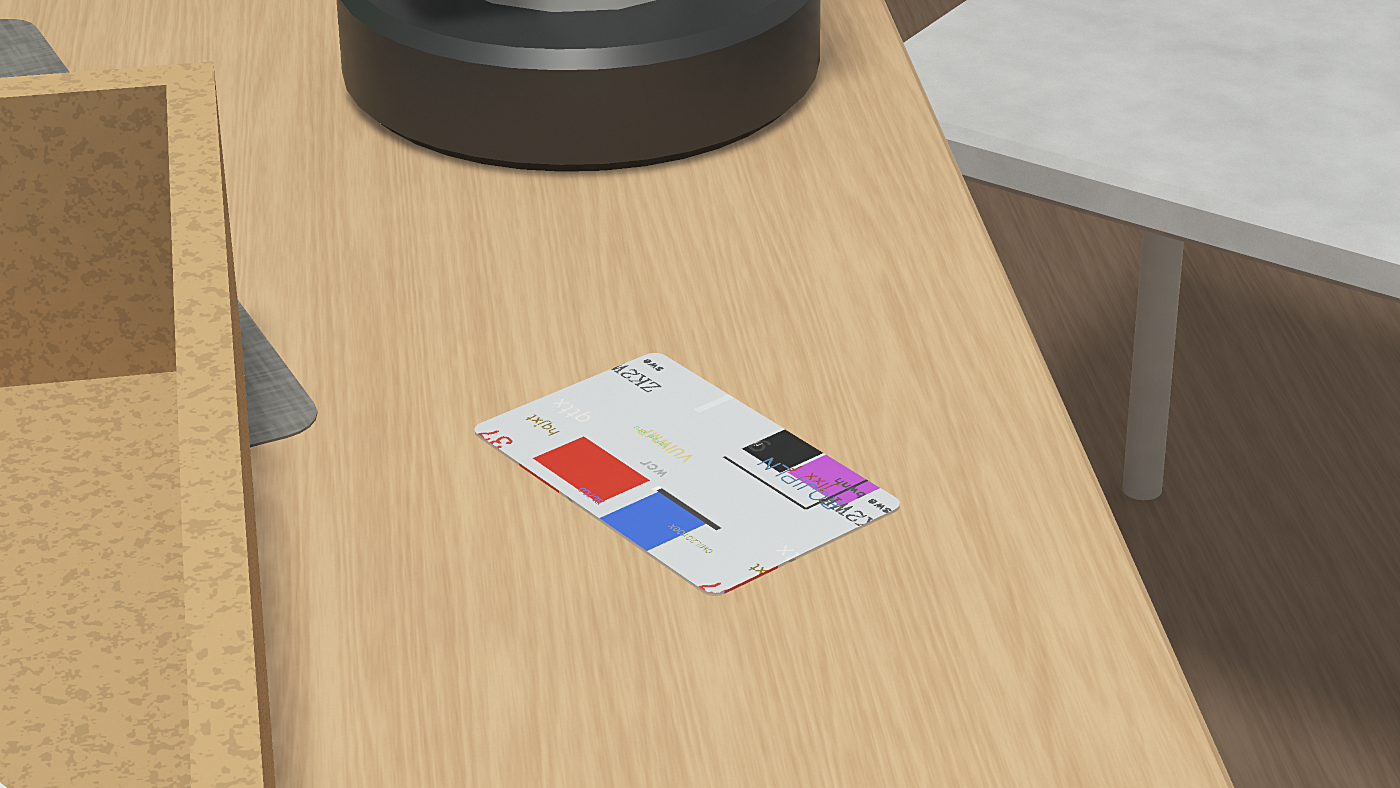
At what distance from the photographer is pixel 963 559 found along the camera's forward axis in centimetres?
61.0

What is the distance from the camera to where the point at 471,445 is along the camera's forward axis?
65.0 centimetres

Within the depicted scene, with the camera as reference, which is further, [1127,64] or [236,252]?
[1127,64]

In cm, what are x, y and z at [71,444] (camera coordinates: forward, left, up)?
(64.5, 13.9, -1.1)

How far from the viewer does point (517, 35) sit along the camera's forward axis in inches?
29.76

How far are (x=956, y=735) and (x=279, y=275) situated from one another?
0.240 m

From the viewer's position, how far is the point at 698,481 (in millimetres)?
635

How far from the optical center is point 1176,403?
7.153 feet

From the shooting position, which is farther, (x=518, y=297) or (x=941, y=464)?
(x=518, y=297)

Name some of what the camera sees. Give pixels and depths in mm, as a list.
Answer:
- card (687, 472): 638 mm

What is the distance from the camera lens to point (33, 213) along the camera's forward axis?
64.6 centimetres

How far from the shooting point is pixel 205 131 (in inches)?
24.22

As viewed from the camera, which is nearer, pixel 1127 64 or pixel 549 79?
pixel 549 79

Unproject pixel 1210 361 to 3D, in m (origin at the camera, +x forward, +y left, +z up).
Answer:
(2.233, -0.391, 0.025)

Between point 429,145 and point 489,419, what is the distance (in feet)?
0.449

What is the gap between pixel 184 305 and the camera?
0.551 meters

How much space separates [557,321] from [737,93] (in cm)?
10.3

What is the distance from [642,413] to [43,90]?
5.90 inches
